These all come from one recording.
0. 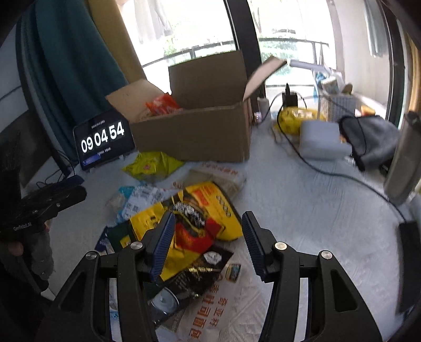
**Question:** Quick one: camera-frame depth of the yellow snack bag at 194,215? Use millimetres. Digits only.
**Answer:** 202

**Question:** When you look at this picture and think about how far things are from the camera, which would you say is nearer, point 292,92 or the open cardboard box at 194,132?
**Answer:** open cardboard box at 194,132

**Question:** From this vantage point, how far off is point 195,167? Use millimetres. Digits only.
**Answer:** 332

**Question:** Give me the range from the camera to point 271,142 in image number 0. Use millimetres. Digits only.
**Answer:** 378

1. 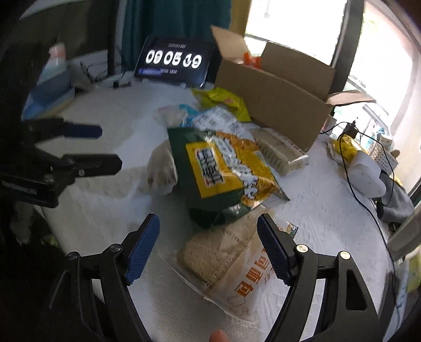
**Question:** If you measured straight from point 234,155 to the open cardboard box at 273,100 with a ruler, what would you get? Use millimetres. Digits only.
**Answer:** 196

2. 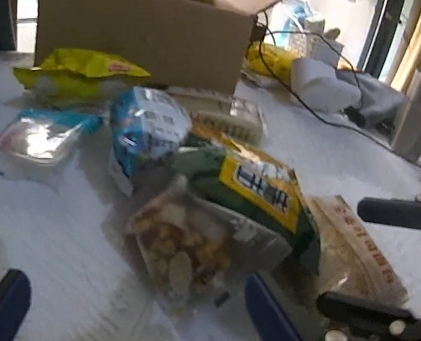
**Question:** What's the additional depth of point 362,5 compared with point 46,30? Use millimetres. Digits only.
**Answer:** 1273

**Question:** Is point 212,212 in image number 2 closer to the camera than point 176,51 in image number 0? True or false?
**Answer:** true

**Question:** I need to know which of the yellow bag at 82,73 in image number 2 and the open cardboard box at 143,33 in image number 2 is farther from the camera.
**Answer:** open cardboard box

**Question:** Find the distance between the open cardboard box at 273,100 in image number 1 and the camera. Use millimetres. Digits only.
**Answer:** 296

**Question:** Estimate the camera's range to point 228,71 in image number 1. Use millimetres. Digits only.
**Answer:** 319

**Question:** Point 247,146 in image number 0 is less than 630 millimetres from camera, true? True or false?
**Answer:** true

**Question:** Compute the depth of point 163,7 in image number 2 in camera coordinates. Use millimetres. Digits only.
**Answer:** 324

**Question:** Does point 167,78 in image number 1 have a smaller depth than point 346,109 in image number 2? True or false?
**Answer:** true

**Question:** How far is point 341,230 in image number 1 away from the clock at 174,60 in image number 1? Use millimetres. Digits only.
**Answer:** 617

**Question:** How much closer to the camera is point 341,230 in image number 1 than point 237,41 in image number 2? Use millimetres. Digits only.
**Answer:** 198

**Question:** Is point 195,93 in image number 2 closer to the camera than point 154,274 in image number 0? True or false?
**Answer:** false

